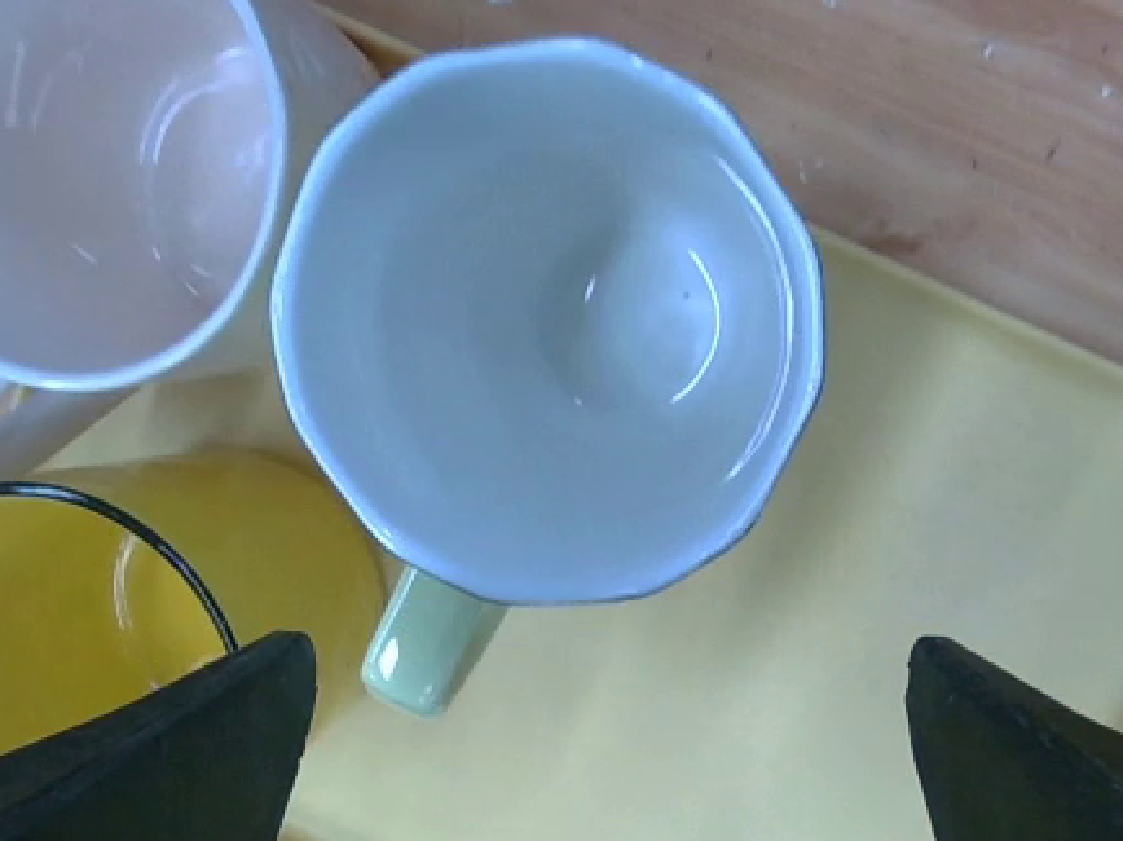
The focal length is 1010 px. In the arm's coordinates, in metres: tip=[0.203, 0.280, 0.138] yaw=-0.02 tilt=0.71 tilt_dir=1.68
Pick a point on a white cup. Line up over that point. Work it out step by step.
White cup: at (549, 293)
Where the gripper would land: (675, 533)
Offset right in the image ~ -0.030 m
Offset up in the image ~ 0.060 m
Image right, in the arm's axes = (cos(yaw), sin(yaw)) = (cos(-0.02), sin(-0.02)) = (1.000, -0.020)
Image up, in the arm's axes = (-sin(yaw), cos(yaw)) = (0.020, 1.000)
Move = offset right * image right + offset up * image up = -0.030 * (1.000, -0.020) + 0.060 * (0.020, 1.000) = (-0.029, 0.061) m
New position = tip + move = (0.203, 0.280) + (-0.029, 0.061) = (0.174, 0.341) m
Length of the move = sqrt((-0.029)**2 + 0.061**2) = 0.068 m
Lined up before moving (within 0.02 m)? 0.068 >= 0.02, so no
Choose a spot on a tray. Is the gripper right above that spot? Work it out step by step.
Tray: at (661, 821)
Where the gripper would land: (675, 533)
Offset right in the image ~ -0.004 m
Offset up in the image ~ -0.082 m
Image right, in the arm's axes = (cos(yaw), sin(yaw)) = (cos(-0.02), sin(-0.02)) = (1.000, -0.020)
Image up, in the arm's axes = (-sin(yaw), cos(yaw)) = (0.020, 1.000)
Move = offset right * image right + offset up * image up = -0.004 * (1.000, -0.020) + (-0.082) * (0.020, 1.000) = (-0.006, -0.082) m
New position = tip + move = (0.203, 0.280) + (-0.006, -0.082) = (0.197, 0.198) m
Length of the move = sqrt((-0.006)**2 + (-0.082)**2) = 0.082 m
Lined up (within 0.02 m)? 0.082 >= 0.02, so no
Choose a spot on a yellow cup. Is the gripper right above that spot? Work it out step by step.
Yellow cup: at (27, 609)
Where the gripper would land: (675, 533)
Offset right in the image ~ -0.152 m
Offset up in the image ~ -0.014 m
Image right, in the arm's axes = (cos(yaw), sin(yaw)) = (cos(-0.02), sin(-0.02)) = (1.000, -0.020)
Image up, in the arm's axes = (-sin(yaw), cos(yaw)) = (0.020, 1.000)
Move = offset right * image right + offset up * image up = -0.152 * (1.000, -0.020) + (-0.014) * (0.020, 1.000) = (-0.152, -0.011) m
New position = tip + move = (0.203, 0.280) + (-0.152, -0.011) = (0.051, 0.269) m
Length of the move = sqrt((-0.152)**2 + (-0.011)**2) = 0.152 m
Lined up (within 0.02 m)? 0.152 >= 0.02, so no
